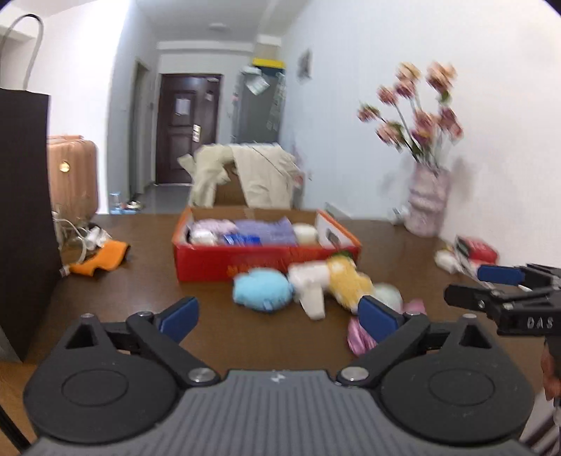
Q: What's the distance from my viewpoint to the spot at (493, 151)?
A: Roughly 53.9 cm
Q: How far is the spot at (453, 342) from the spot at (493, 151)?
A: Roughly 78.3 cm
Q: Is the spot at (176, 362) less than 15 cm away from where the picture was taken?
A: Yep
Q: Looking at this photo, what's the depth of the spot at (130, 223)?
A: Roughly 62.0 cm
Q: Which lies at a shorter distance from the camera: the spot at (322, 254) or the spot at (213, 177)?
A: The spot at (322, 254)
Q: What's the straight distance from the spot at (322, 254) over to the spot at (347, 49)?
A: Roughly 153.2 cm
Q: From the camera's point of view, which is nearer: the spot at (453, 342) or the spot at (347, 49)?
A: The spot at (453, 342)
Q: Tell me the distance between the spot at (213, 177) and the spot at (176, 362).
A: Roughly 119.2 cm
